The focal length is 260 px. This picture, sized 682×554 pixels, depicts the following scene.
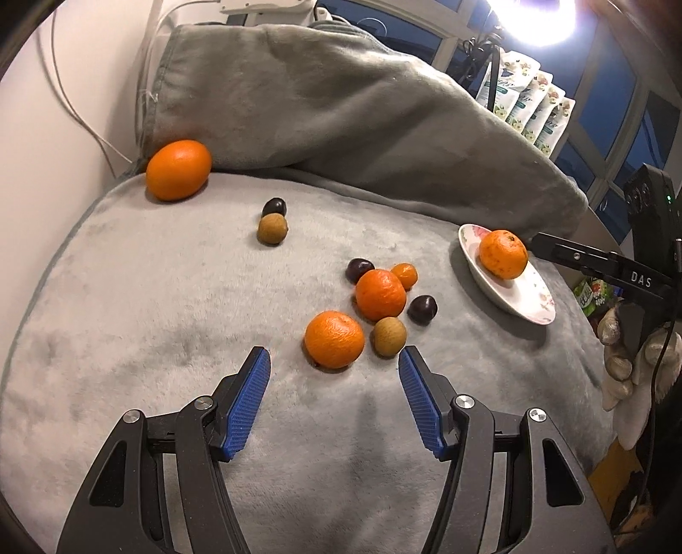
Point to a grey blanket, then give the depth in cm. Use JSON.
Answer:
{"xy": [171, 307], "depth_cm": 15.3}

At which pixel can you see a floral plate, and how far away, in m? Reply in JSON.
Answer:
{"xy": [528, 298], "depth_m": 0.295}

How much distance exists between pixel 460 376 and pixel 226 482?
0.597 ft

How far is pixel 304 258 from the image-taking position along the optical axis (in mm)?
227

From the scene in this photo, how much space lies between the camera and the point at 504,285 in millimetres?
305

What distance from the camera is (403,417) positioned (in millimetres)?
149

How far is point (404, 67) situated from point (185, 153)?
10.54 inches

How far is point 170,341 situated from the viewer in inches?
5.39

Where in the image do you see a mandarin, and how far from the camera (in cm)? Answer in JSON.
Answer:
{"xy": [335, 344], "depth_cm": 15.0}

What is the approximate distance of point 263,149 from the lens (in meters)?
0.271

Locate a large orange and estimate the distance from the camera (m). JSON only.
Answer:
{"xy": [179, 169], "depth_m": 0.207}

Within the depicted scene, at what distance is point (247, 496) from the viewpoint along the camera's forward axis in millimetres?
93

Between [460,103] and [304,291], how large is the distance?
0.311 m

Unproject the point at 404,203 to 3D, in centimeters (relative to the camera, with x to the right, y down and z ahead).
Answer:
(10.2, -11.7, 36.3)

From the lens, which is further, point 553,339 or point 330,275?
point 553,339

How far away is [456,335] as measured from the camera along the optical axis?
8.54 inches

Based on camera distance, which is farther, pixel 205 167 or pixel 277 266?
pixel 205 167

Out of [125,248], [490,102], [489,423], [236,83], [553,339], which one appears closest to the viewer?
[489,423]

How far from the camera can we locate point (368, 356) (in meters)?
0.177

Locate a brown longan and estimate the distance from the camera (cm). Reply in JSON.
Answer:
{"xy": [388, 336], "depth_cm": 17.5}

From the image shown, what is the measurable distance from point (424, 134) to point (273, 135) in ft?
0.631

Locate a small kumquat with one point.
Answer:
(404, 275)

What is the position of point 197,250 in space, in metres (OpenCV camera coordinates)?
(-0.114, -0.027, 0.194)
